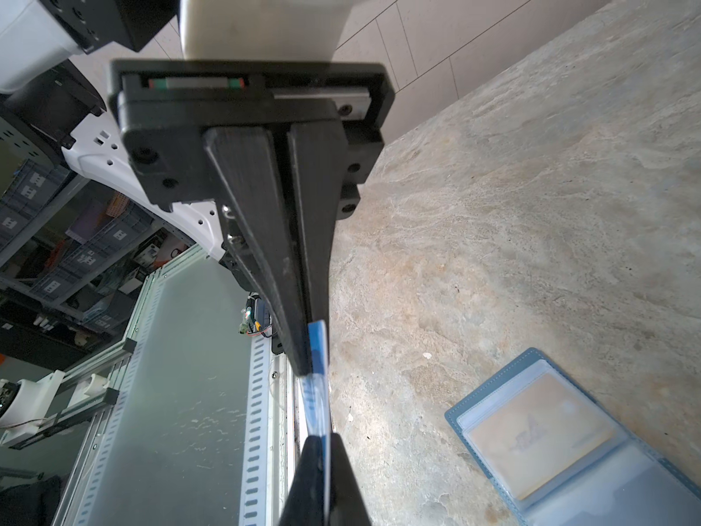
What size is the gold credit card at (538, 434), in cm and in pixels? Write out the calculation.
Physical size ~ 9.1 cm
Opposite edges: (492, 470), (586, 399)
Size in pixels = sqrt((586 - 492)**2 + (470 - 399)**2) = 118 px
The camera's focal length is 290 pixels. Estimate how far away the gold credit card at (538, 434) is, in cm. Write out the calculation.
Depth = focal length * physical size / size in pixels = 290 * 9.1 / 118 = 22.4 cm
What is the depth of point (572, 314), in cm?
28.0
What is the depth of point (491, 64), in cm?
56.1
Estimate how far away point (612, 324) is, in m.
0.260
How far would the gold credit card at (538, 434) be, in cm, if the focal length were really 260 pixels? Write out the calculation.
Depth = focal length * physical size / size in pixels = 260 * 9.1 / 118 = 20.1 cm
